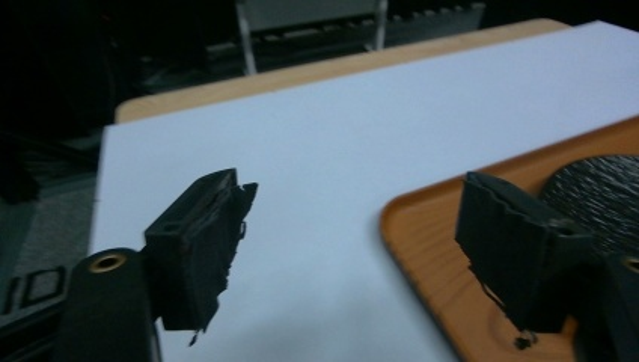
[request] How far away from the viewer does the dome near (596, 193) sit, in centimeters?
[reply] I'd say 25.7 cm.
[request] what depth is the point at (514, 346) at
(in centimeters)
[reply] Depth: 19.3 cm.
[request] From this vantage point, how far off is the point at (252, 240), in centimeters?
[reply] Estimated at 25.6 cm.
